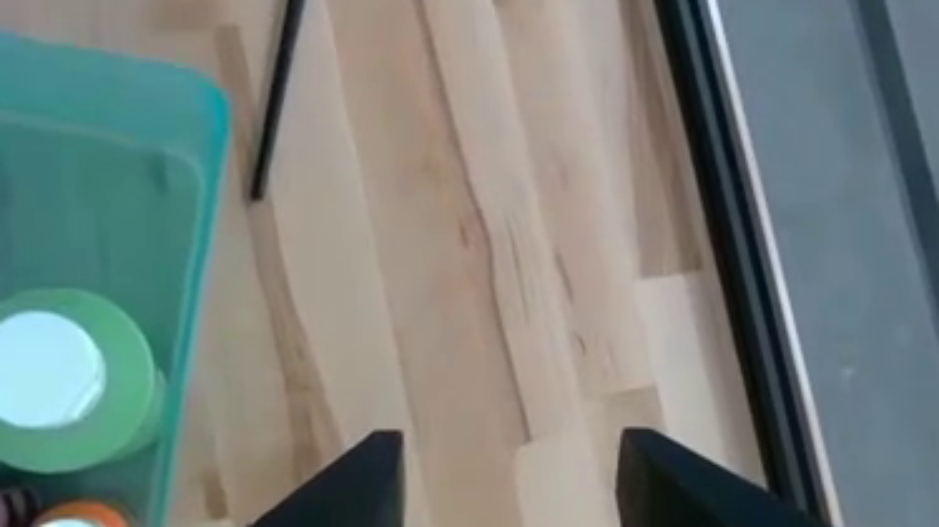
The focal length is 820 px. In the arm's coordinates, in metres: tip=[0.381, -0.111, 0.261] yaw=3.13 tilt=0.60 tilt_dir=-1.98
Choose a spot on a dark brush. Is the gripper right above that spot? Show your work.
Dark brush: pixel (287, 43)
Where the gripper would land: (323, 483)
Gap right in the picture ≈ -0.025 m
Gap up in the picture ≈ 0.205 m
Picture right, in the arm's axes = (cos(yaw), sin(yaw)) = (cos(3.13), sin(3.13)) = (-1.000, 0.012)
Picture up, in the arm's axes = (-sin(yaw), cos(yaw)) = (-0.012, -1.000)
Move = gap right * picture right + gap up * picture up = -0.025 * (-1.000, 0.012) + 0.205 * (-0.012, -1.000) = (0.023, -0.205) m
New position = tip + move = (0.381, -0.111) + (0.023, -0.205) = (0.404, -0.316) m
Length of the move = sqrt(0.023^2 + (-0.205)^2) = 0.206 m
Lined up (within 0.02 m)? 0.206 >= 0.02, so no
